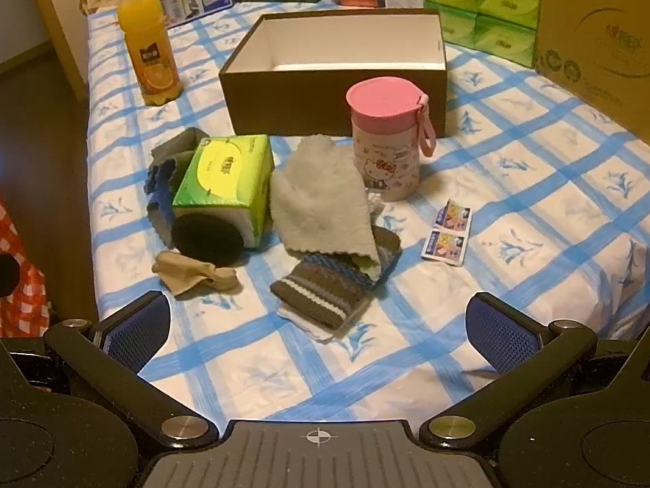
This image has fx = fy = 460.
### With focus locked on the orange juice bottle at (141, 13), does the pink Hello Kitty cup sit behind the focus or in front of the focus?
in front of the focus

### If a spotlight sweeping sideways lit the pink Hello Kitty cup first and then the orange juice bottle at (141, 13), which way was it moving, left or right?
left

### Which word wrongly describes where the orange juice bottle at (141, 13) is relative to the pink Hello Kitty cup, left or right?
right

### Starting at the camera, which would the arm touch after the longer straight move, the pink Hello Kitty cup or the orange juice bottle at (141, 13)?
the orange juice bottle

